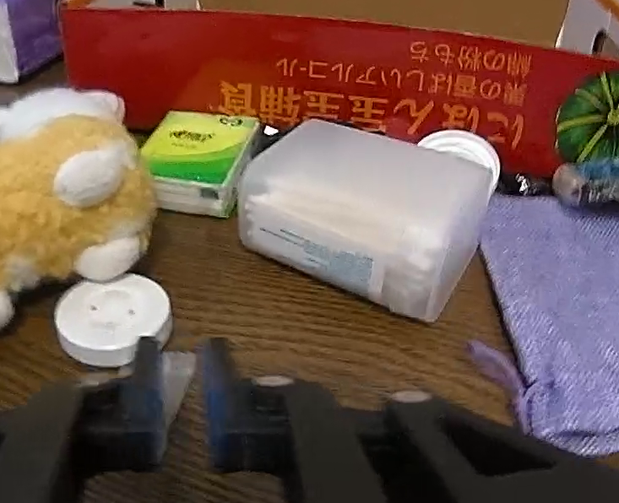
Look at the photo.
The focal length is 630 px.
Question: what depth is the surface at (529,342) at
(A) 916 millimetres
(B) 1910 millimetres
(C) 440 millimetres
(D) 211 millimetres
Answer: D

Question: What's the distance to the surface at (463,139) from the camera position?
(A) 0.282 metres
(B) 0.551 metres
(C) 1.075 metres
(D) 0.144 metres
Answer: A

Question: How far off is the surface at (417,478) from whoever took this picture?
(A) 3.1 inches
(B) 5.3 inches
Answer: A

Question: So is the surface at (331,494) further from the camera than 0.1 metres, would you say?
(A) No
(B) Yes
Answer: A

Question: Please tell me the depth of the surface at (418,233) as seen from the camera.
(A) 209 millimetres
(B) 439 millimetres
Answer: A

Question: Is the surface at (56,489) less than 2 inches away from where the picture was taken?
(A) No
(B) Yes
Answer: A

